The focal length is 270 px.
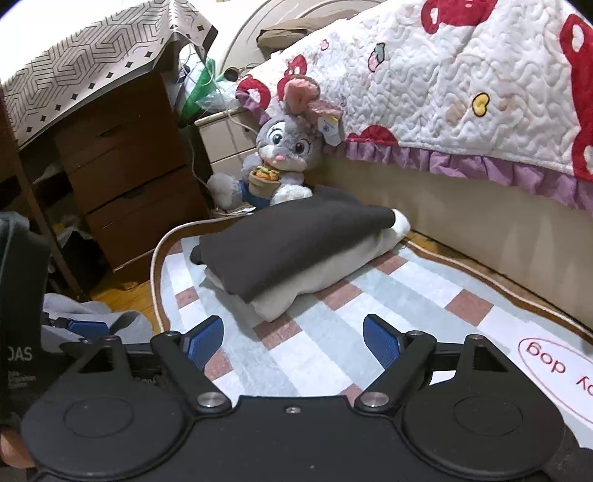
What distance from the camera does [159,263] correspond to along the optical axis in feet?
2.263

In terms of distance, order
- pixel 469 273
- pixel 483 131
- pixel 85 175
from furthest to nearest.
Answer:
pixel 85 175, pixel 469 273, pixel 483 131

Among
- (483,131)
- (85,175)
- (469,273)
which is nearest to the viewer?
(483,131)

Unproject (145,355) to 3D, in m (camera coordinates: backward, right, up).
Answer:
(-0.077, -0.048, -0.034)

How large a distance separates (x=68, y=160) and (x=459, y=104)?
0.916m

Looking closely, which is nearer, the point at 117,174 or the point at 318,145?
the point at 117,174

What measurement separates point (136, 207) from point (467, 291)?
822 mm

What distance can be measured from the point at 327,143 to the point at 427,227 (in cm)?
41.2

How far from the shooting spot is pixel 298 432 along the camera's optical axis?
46mm

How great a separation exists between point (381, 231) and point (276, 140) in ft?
1.431

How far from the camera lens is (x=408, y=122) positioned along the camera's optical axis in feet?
1.612

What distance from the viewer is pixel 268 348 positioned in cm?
43.7

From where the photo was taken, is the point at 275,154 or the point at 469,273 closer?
the point at 469,273

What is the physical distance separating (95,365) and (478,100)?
533 millimetres

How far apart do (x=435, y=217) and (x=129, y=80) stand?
780 mm

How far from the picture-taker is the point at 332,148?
784 mm

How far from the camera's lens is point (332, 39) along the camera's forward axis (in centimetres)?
60.8

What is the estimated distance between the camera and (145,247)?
2.400 feet

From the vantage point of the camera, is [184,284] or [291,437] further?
[184,284]

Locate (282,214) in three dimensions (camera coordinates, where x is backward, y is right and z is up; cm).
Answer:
(-58.1, -1.8, 8.0)

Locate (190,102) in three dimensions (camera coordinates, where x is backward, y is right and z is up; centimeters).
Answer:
(-80.7, -34.9, 52.0)

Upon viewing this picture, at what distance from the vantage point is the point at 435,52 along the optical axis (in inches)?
13.82

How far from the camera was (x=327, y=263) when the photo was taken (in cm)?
50.3
